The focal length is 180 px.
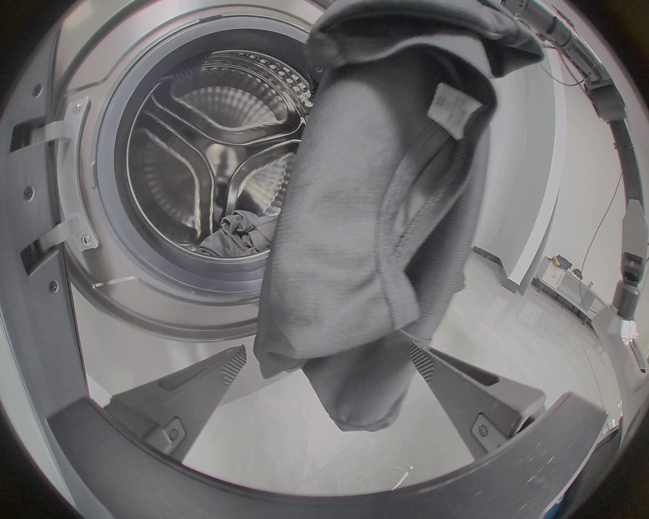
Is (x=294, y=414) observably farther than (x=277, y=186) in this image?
No

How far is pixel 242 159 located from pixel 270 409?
23.30 inches

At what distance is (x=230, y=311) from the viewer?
0.692 feet

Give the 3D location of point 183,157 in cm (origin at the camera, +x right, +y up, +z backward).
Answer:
(-30.8, 22.2, -28.6)

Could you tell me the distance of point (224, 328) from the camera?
21.5cm

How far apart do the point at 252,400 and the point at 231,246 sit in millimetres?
357

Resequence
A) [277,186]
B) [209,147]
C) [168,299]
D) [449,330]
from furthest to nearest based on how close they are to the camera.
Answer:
[449,330]
[277,186]
[209,147]
[168,299]

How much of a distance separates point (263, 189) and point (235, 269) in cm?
30.1

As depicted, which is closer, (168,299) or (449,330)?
(168,299)

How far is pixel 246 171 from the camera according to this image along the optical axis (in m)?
0.389

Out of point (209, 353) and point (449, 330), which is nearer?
point (209, 353)

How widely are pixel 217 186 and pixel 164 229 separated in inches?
6.90

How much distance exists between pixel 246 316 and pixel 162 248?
143mm

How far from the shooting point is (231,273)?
23.4cm

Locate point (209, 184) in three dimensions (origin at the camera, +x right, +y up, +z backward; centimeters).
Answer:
(-26.8, 17.3, -34.7)

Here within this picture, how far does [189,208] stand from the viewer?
0.352 meters

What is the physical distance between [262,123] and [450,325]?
1026 mm

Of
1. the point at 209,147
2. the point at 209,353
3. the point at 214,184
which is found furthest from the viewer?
the point at 214,184

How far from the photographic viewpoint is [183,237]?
37.6cm

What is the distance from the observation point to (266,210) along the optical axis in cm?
50.6

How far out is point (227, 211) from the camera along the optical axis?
409mm

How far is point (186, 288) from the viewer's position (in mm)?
161

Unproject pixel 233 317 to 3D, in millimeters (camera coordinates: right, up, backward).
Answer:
(-125, -81, -217)
